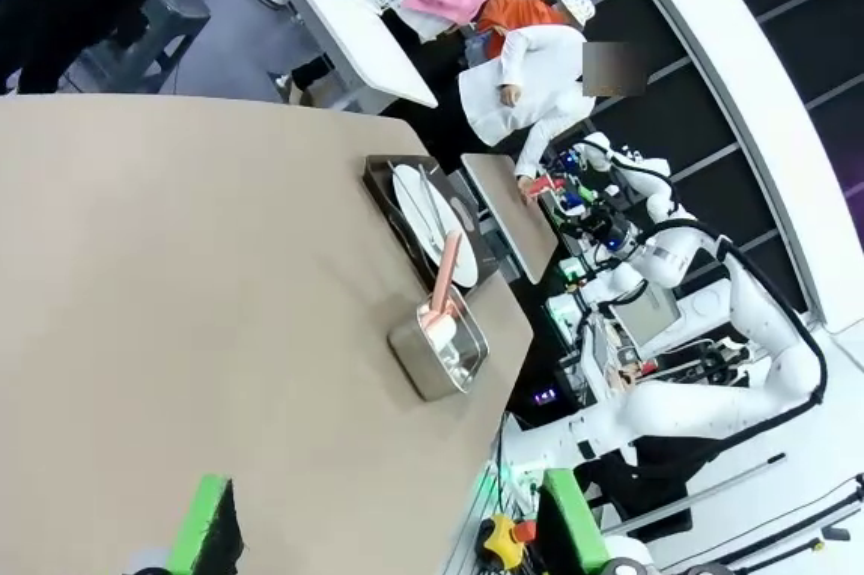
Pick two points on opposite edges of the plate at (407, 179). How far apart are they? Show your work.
Physical size ~ 26.1 cm
Edges: (401, 164), (471, 287)
Apparent size = sqrt((471 - 401)**2 + (287 - 164)**2) = 142 px
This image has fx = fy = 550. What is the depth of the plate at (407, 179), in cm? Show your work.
Distance from the camera = focal length * physical size / apparent size = 550 * 26.1 / 142 = 101.1 cm
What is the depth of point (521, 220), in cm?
249.7
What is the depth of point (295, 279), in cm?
58.8
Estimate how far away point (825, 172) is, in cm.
333.8
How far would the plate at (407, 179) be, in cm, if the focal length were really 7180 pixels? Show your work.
Distance from the camera = focal length * physical size / apparent size = 7180 * 26.1 / 142 = 1319.7 cm
